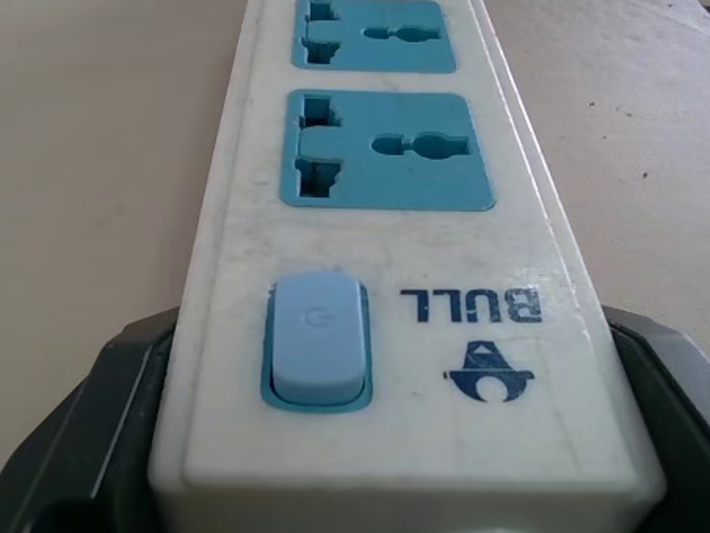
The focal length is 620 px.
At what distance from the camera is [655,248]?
5.36 inches

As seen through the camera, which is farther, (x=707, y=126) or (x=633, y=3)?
(x=633, y=3)

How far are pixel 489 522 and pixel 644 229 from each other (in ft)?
0.308

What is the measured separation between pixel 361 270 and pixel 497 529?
0.118 ft

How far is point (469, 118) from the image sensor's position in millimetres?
112

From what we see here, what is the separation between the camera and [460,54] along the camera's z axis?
5.15 inches

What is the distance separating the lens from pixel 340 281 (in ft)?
0.261

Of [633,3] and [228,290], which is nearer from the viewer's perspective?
[228,290]

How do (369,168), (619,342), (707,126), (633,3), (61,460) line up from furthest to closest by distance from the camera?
(633,3) > (707,126) > (369,168) > (619,342) > (61,460)

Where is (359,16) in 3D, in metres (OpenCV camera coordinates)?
(0.001, -0.057, 0.141)

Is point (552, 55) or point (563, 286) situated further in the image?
point (552, 55)

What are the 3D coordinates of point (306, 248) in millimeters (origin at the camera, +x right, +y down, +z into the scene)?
(-7, -2, 87)

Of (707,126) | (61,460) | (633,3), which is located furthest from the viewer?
(633,3)

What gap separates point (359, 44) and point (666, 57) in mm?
113

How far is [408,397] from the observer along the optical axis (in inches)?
2.78

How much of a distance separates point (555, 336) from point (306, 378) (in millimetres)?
32

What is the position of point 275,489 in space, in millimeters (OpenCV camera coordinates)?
(-8, 23, 63)

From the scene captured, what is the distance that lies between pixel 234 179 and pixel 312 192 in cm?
1.4

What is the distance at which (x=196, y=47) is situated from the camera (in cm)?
19.1

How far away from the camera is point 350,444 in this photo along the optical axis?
0.216ft

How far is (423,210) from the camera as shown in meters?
0.094

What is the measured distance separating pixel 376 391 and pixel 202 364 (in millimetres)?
21

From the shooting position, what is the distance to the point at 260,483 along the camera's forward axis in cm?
6.3
